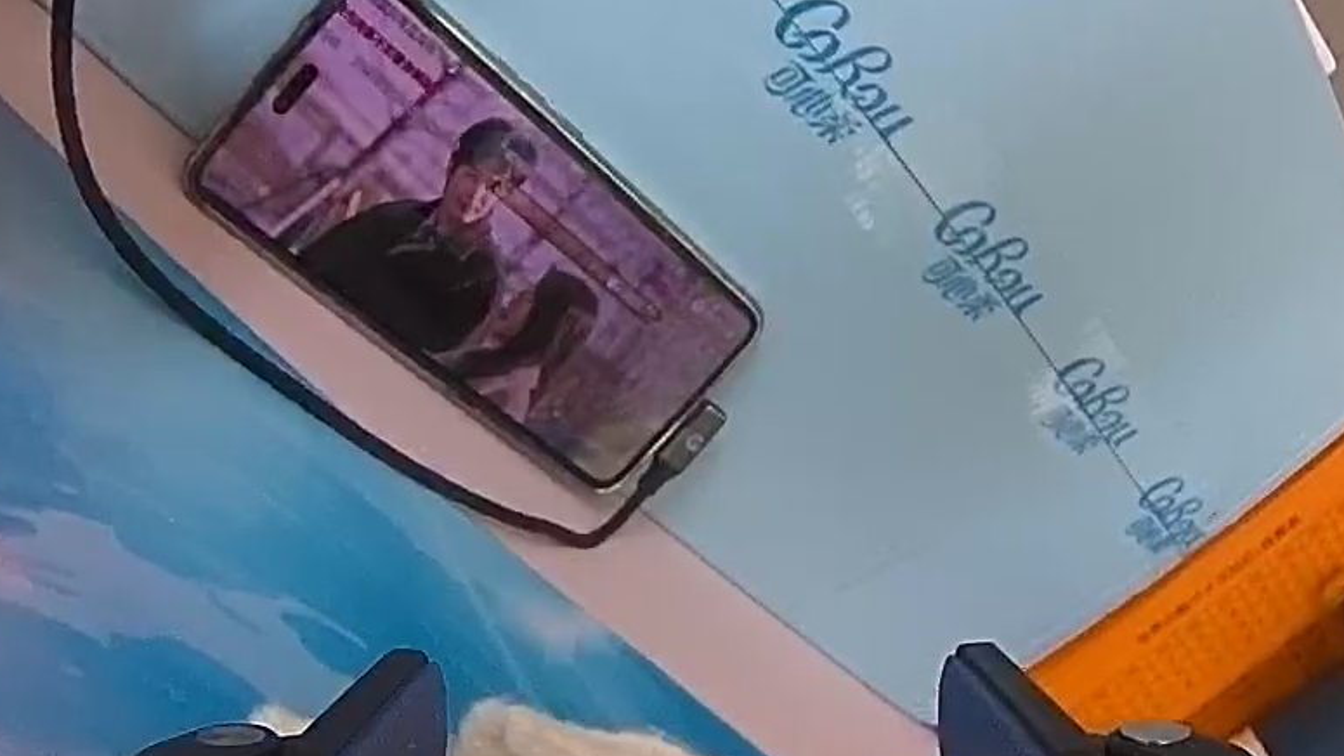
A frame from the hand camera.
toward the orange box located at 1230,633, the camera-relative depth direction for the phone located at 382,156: farther
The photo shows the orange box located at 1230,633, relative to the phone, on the right.
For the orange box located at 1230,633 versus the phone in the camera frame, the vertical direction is down.
